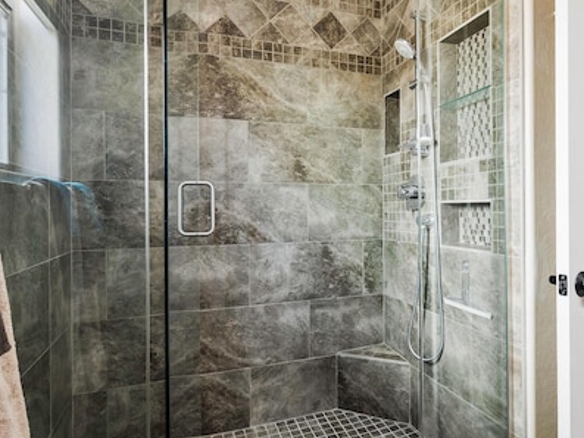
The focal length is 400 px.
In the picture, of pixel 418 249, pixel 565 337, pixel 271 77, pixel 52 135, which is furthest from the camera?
pixel 271 77

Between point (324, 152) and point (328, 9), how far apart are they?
897mm

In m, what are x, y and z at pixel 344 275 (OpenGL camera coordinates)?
(0.35, -0.36, -2.55)

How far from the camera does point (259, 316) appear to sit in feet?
7.94

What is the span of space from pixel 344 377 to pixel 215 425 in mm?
754

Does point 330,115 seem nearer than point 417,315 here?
No

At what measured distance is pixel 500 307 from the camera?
1480 mm

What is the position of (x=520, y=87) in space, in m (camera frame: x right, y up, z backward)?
(0.85, 0.49, -1.38)

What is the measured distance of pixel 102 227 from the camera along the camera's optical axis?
1.43 meters

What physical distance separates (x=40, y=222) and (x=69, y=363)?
0.43m

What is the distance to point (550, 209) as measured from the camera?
4.49 ft

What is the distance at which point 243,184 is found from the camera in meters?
2.40

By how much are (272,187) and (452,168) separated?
1139mm

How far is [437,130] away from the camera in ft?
5.43

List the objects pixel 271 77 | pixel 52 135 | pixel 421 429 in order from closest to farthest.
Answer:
1. pixel 52 135
2. pixel 421 429
3. pixel 271 77

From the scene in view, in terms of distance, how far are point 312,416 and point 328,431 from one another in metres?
0.19

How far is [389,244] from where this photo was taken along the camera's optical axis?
2.51m

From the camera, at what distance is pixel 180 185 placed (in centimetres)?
203

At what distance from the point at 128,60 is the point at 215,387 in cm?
170

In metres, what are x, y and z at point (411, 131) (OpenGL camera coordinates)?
(0.67, 0.49, -2.14)

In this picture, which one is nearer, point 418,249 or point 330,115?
point 418,249

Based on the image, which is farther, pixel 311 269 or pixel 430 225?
pixel 311 269

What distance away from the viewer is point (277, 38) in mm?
2414
